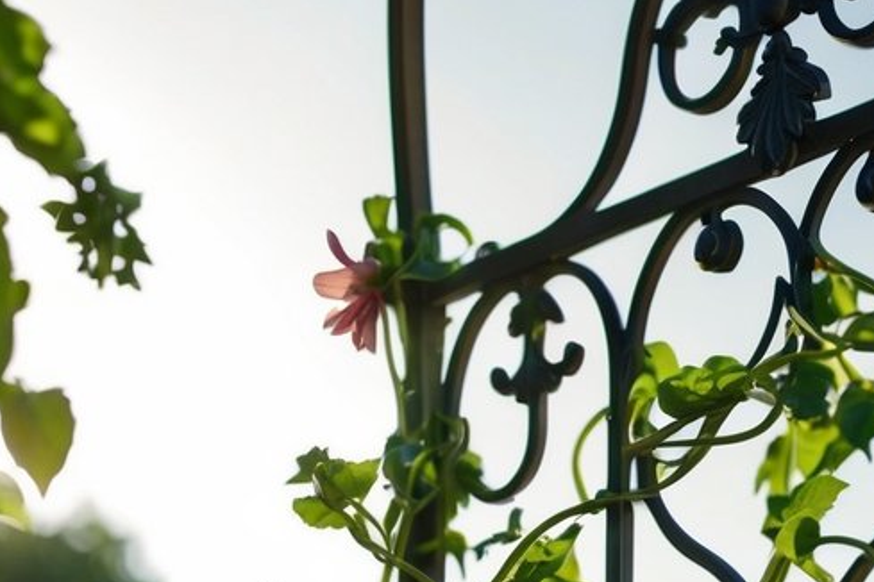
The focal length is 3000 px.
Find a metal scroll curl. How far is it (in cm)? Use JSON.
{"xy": [528, 363], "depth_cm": 131.8}
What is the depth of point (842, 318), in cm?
117.2
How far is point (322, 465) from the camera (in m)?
1.260
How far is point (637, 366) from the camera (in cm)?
126.2
